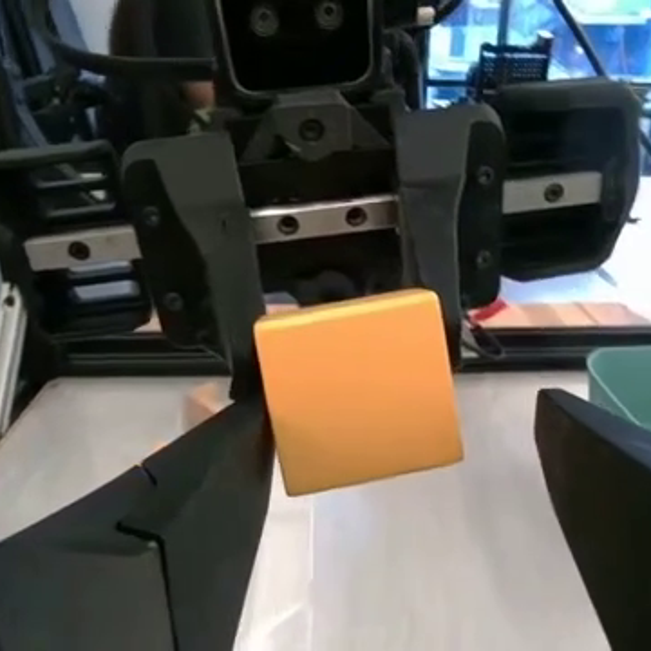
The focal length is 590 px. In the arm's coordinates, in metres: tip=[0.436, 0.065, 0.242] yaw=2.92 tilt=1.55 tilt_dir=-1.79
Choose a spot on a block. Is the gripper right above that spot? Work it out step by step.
Block: pixel (358, 387)
Going straight down, the gripper lands: below the picture
Offset right in the picture: about -0.010 m
Offset up in the picture: about -0.013 m (measured parallel to the ground, though from here the point appears above the landing spot)
Picture right, in the arm's axes = (cos(yaw), sin(yaw)) = (cos(2.92), sin(2.92)) = (-0.976, 0.220)
Picture up, in the arm's axes = (-sin(yaw), cos(yaw)) = (-0.220, -0.976)
Move = offset right * picture right + offset up * picture up = -0.010 * (-0.976, 0.220) + (-0.013) * (-0.220, -0.976) = (0.013, 0.010) m
Target = tip + move = (0.436, 0.065) + (0.013, 0.010) = (0.449, 0.075) m
Distance to move = sqrt(0.013^2 + 0.010^2) = 0.016 m
Lined up (within 0.02 m)? 0.016 < 0.02, so yes
